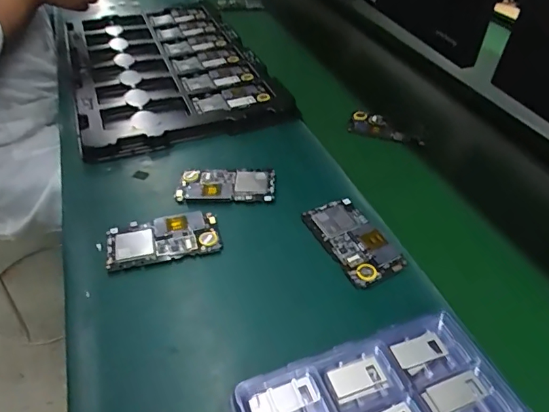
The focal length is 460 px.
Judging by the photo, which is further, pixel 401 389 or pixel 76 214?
pixel 76 214

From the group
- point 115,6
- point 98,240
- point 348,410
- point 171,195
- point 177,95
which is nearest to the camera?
point 348,410

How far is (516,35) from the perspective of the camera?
0.678 m

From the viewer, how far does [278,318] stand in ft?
1.485

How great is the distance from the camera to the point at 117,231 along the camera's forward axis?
20.98 inches

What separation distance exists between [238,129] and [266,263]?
0.268m

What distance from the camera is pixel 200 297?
0.465m

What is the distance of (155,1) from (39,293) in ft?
2.799

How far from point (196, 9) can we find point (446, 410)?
38.85 inches

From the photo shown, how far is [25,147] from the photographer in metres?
0.856

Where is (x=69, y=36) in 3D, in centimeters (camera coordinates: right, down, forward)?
(-42.1, -34.8, 94.0)

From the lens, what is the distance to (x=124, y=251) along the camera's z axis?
50.5 centimetres

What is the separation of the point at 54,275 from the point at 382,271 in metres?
1.115

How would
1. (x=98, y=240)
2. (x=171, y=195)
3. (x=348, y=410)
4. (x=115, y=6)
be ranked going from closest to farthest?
(x=348, y=410)
(x=98, y=240)
(x=171, y=195)
(x=115, y=6)

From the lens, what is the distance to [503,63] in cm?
70.3

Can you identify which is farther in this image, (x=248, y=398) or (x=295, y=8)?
(x=295, y=8)

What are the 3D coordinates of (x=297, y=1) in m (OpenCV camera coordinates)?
(0.063, -0.565, 1.266)

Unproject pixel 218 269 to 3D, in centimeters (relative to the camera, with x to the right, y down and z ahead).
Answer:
(-6.1, 6.9, 49.6)

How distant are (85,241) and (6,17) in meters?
0.505

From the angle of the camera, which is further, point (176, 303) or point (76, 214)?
point (76, 214)

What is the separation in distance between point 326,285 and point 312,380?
12.5 cm

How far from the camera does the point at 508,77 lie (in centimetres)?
70.3

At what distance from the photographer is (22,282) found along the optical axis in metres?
1.299
